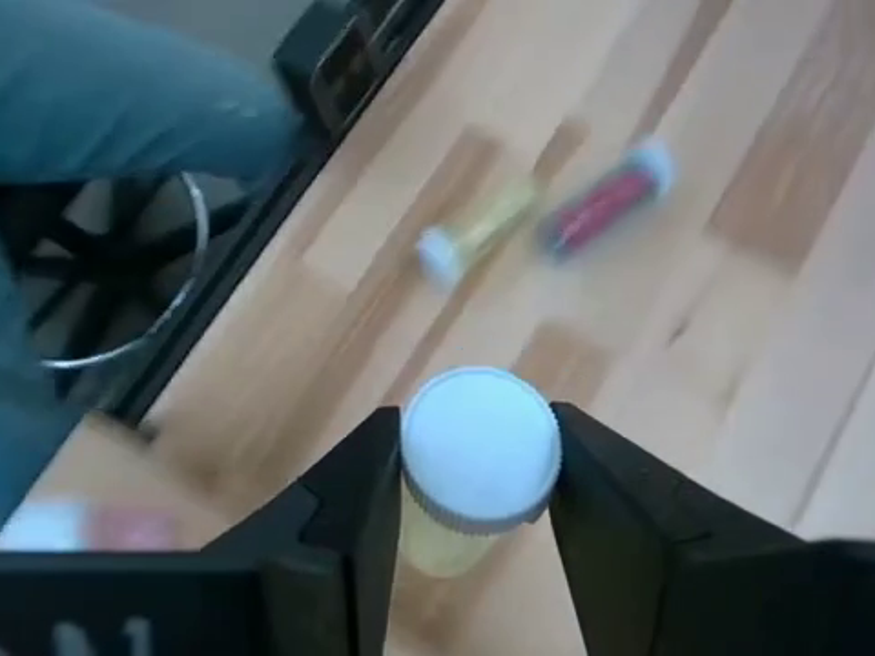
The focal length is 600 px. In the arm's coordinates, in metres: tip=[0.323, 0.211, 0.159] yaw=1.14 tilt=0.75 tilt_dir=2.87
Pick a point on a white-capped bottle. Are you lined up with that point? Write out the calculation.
White-capped bottle: at (473, 461)
Going straight down, the gripper lands at: (469, 433)
Error right in the image ~ 0.001 m
Error up in the image ~ -0.007 m
Image right, in the arm's axes = (cos(yaw), sin(yaw)) = (cos(1.14), sin(1.14)) = (0.418, 0.909)
Image up, in the arm's axes = (-sin(yaw), cos(yaw)) = (-0.909, 0.418)
Move = error right * image right + error up * image up = 0.001 * (0.418, 0.909) + (-0.007) * (-0.909, 0.418) = (0.007, -0.002) m
Target = tip + move = (0.323, 0.211) + (0.007, -0.002) = (0.330, 0.209) m
Length of the move = sqrt(0.007**2 + (-0.002)**2) = 0.007 m
Lined up (within 0.02 m)? 0.007 < 0.02, so yes
